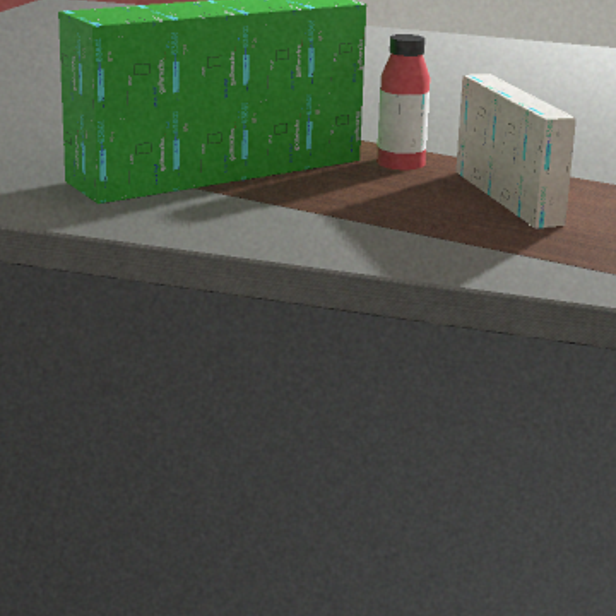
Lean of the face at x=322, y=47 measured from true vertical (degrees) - 0 deg
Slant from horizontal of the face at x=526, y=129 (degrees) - 90 deg
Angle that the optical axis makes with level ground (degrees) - 24 deg
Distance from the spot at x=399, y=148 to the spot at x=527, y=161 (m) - 0.155m
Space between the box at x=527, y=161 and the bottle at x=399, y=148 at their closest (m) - 0.031m
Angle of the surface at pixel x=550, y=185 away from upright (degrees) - 0 deg
